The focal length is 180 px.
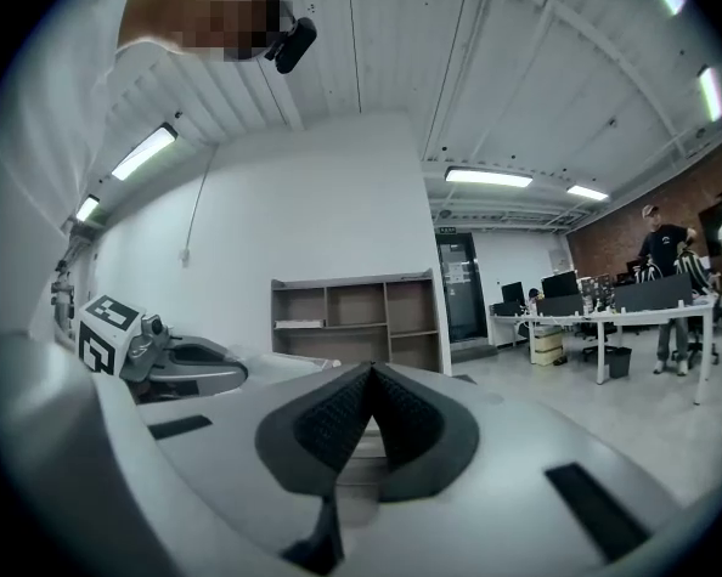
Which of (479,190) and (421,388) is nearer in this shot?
(421,388)

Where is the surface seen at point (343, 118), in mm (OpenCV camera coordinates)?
(-192, -1556, 1295)

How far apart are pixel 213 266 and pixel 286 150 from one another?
113.7 centimetres

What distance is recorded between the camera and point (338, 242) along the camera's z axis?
1.13m

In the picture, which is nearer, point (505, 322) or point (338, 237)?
point (338, 237)

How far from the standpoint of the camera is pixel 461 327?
3.60 meters

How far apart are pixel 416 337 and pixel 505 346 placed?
3.86m

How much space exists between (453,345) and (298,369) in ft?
13.20

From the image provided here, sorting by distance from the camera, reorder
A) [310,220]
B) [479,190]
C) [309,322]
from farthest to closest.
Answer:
[479,190]
[310,220]
[309,322]

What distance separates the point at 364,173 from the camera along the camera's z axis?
46.50 inches

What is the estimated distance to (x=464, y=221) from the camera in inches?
134.81

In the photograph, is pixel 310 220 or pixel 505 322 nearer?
pixel 310 220

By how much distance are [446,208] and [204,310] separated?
3425mm

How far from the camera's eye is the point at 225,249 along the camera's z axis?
47.75 inches

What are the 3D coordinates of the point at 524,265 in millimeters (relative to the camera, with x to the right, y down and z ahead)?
(3942, -493, 3464)

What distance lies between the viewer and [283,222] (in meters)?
1.19

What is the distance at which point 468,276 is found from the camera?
368.3 cm

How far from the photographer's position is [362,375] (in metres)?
0.10

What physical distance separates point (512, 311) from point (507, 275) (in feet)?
4.19

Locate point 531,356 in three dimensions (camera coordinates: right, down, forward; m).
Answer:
(2.773, 1.193, 2.244)

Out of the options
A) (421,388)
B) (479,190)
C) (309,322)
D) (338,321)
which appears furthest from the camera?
(479,190)

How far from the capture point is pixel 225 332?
113.2 centimetres

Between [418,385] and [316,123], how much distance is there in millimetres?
2050
